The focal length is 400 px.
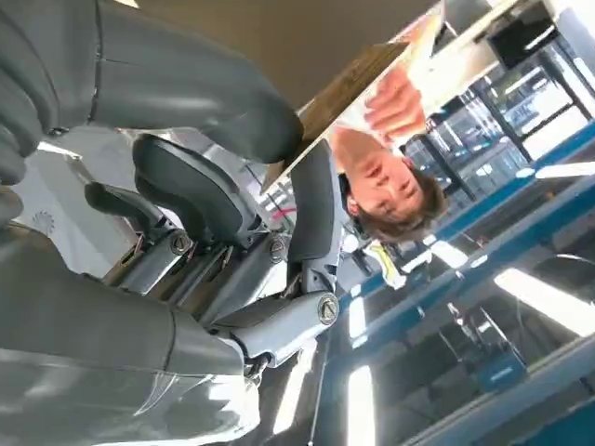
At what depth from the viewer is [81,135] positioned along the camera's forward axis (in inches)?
24.34

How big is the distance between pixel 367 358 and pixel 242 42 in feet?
13.816

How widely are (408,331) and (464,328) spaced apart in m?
1.999

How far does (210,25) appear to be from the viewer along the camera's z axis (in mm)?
400

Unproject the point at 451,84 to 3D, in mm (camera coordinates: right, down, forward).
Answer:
(1056, -954, 2751)

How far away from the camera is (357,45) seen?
36.2 centimetres

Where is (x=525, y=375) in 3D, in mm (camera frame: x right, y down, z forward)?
(1157, 776, 2012)

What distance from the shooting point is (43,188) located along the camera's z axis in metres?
1.452

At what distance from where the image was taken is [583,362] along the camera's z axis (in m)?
2.117

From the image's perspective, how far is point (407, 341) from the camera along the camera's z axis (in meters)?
4.155

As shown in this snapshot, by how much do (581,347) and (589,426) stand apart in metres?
0.558

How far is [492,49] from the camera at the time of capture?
2696 millimetres

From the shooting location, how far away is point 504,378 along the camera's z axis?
2.012 metres

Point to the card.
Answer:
[352, 88]
